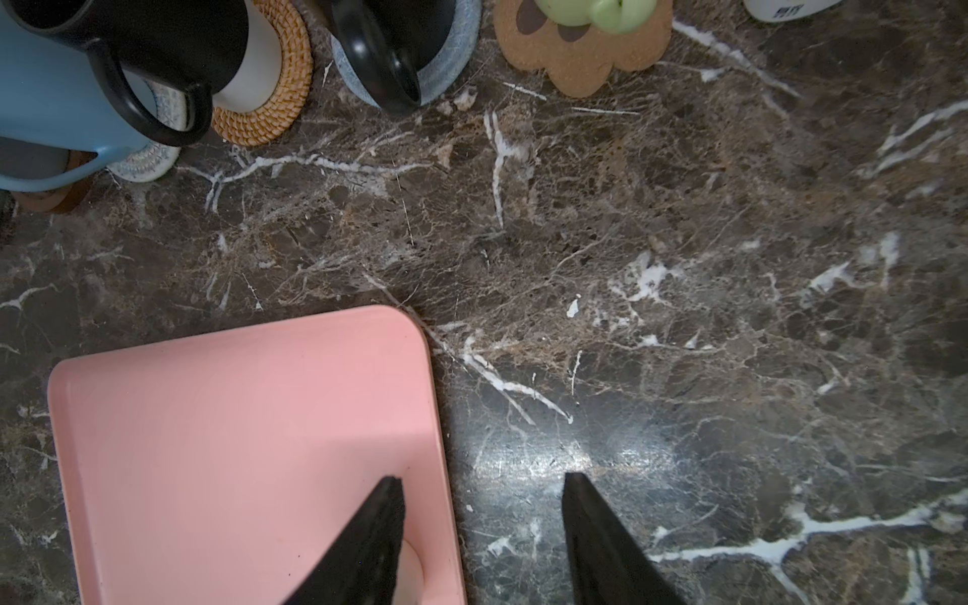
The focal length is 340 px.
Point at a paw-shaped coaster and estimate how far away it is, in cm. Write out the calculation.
Pixel: (580, 53)
Edges: (500, 48), (665, 48)
Span in pixels = 665 - 500 = 165 px
Physical span ≈ 9.6 cm
Distance from the camera = focal length × physical span / span in pixels = 340 × 9.6 / 165 = 19.8 cm
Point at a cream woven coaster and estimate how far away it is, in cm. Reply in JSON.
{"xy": [250, 129], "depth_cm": 26.1}
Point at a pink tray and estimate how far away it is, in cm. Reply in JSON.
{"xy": [230, 439], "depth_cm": 28.1}
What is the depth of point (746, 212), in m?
0.192
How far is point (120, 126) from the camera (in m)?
0.255
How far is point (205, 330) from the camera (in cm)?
28.6
